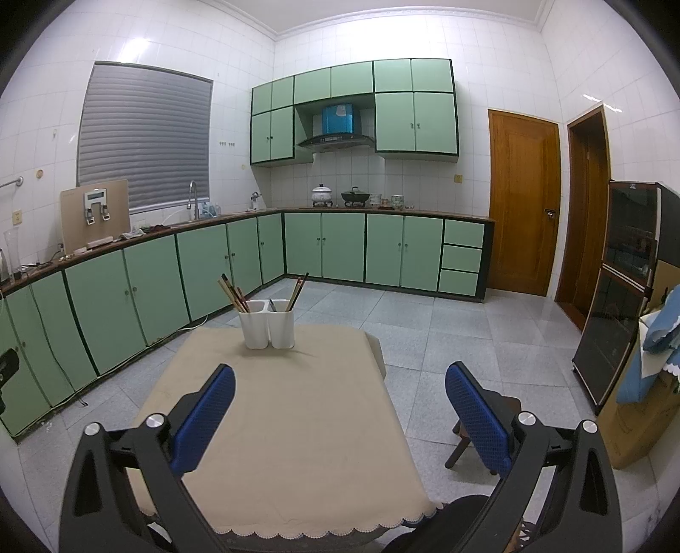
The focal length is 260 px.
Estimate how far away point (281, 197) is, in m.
3.246
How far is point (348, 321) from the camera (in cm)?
198.5
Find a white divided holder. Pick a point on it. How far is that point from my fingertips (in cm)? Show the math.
Where the fingertips would meet: pixel (342, 361), depth ≈ 12.9 cm
White divided holder: pixel (253, 323), depth ≈ 67.5 cm
Forward = object depth − fingertip depth = 67.5 − 12.9 = 54.6 cm
Right of the fingertips ≈ -23.3 cm
Down from the fingertips ≈ 5.5 cm
Distance = √(forward² + right² + down²) = √(54.6² + (-23.3)² + 5.5²) = 59.6 cm
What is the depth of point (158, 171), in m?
1.707
